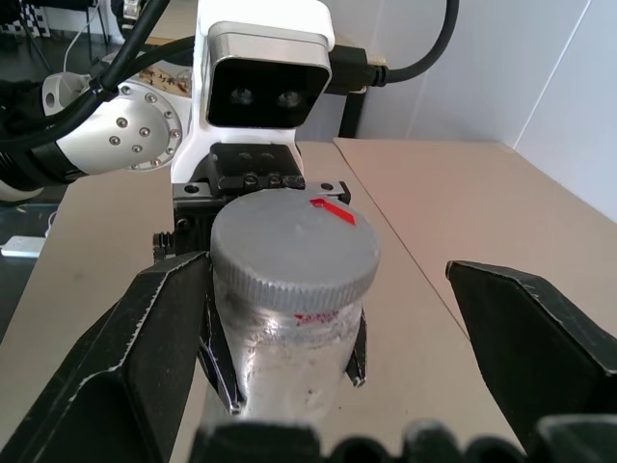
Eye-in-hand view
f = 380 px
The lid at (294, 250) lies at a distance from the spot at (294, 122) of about seven centimetres.
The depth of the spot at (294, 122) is fifteen centimetres.
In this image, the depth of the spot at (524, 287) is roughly seven centimetres.
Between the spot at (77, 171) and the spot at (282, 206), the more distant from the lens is the spot at (77, 171).
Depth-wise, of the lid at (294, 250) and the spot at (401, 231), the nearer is the lid at (294, 250).
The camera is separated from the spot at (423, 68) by seventeen centimetres.
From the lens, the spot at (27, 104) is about twenty centimetres away.
